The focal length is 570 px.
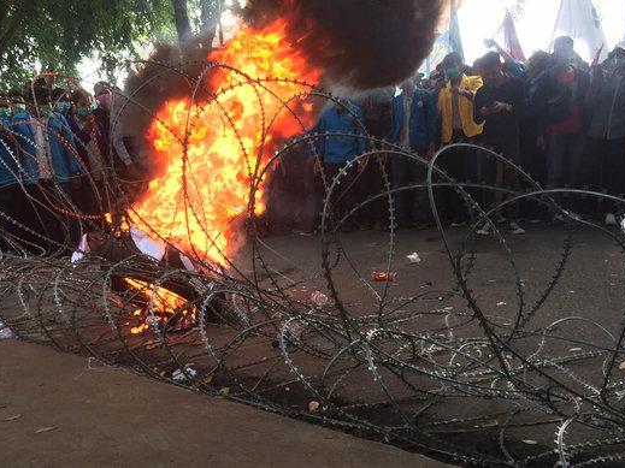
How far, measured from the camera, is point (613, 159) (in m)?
8.04

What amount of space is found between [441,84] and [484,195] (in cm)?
177

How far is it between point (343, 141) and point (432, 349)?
5614 mm

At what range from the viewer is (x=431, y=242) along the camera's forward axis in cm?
769

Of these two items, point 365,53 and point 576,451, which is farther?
point 365,53

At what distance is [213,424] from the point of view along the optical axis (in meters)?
2.60

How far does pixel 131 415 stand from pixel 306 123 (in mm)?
4837

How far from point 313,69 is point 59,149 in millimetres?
4048

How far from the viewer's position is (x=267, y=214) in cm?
994

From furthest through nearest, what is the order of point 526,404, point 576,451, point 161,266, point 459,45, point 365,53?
point 459,45, point 365,53, point 161,266, point 526,404, point 576,451

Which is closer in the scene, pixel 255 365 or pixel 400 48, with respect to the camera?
pixel 255 365

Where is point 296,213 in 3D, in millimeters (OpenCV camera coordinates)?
(-277, -355, 9858)

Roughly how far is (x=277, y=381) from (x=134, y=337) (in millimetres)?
1511

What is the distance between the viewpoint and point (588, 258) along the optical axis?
239 inches

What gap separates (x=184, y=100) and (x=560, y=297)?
4.07 m

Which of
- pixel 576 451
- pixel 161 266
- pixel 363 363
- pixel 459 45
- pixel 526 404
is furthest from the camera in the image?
pixel 459 45

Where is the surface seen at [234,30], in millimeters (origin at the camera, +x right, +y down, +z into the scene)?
(-746, -1933, 5378)

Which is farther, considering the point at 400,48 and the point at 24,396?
the point at 400,48

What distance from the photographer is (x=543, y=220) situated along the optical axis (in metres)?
8.54

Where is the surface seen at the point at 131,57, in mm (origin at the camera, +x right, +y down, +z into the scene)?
(-5716, -5599, 17740)

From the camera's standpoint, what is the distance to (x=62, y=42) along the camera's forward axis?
1616 cm

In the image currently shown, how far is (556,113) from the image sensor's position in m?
7.91

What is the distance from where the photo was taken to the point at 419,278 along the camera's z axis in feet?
19.0
